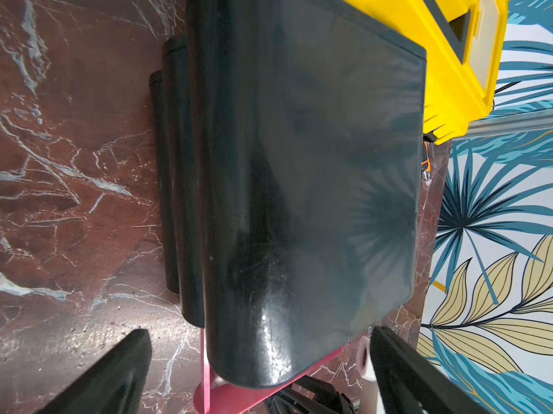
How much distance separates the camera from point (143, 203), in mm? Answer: Roughly 237 mm
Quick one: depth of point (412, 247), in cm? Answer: Roughly 20.6 cm
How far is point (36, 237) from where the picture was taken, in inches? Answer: Roughly 7.4 in
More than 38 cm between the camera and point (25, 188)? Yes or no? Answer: No
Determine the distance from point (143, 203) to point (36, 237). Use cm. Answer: Roughly 8.9 cm
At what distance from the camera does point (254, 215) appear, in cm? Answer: Roughly 11.1 cm
